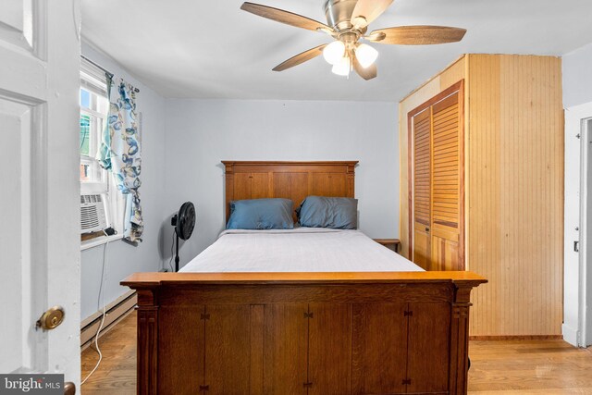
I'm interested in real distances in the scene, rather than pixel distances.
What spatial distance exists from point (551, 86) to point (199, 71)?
119 inches

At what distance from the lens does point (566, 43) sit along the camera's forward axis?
229 centimetres

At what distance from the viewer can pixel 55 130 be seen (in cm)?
65

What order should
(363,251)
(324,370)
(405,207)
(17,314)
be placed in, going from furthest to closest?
(405,207) > (363,251) > (324,370) > (17,314)

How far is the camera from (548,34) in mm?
2160

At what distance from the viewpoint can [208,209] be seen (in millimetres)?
3795

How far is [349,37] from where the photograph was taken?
1742 millimetres

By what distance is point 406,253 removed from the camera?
3.74 metres

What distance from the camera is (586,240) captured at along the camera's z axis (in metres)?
2.36

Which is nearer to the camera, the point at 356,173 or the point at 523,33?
the point at 523,33

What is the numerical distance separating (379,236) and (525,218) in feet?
5.46

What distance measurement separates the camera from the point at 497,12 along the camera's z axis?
75.4 inches

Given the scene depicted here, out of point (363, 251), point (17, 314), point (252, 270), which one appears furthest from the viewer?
point (363, 251)

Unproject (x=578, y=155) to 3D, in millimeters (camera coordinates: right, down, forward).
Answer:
(2192, -323, 2369)

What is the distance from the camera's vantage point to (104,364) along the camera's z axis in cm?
210

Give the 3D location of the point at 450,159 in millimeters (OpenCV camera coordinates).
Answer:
(1384, -339, 2729)

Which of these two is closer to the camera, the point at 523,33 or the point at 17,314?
the point at 17,314

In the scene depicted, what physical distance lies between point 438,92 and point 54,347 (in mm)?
3242

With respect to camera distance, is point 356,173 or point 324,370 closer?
point 324,370

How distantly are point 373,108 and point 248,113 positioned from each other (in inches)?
62.0

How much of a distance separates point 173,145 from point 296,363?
3059mm

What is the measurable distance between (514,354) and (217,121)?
3.67 metres

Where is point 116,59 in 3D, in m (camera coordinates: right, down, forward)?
(-1.55, -1.19, 2.63)
